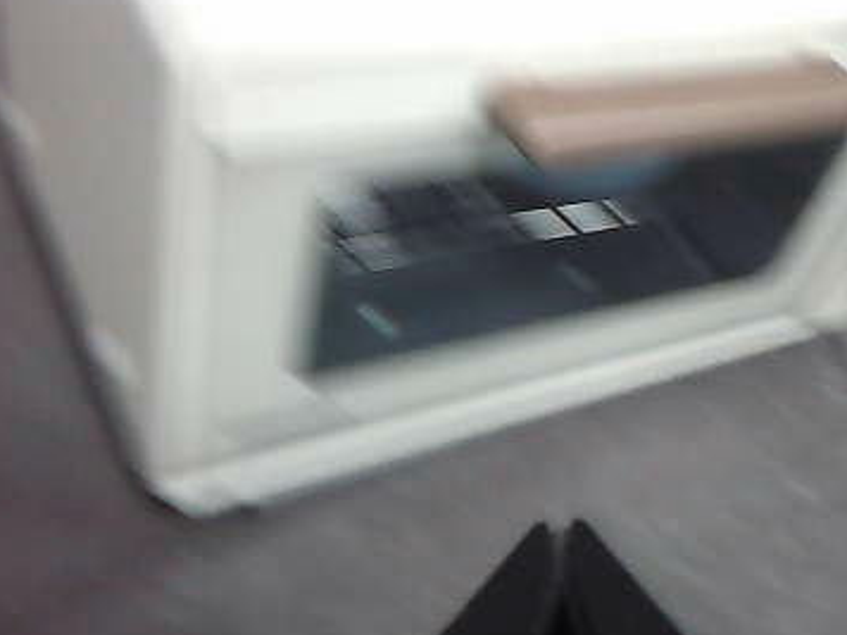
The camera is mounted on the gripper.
Tell me whether the jaws would still fall short of the cream-white toaster oven once pushed 0.4 m along their axis. True or false? -> false
Check whether the cream-white toaster oven lies right of the TCP. True or false? -> false
how much left or right till im lined up with the beige bar handle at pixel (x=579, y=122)
In meters, please. -> right 0.003 m
How much does the wrist need to advance for the fingertips to be even with the beige bar handle in meters? -> 0.187 m
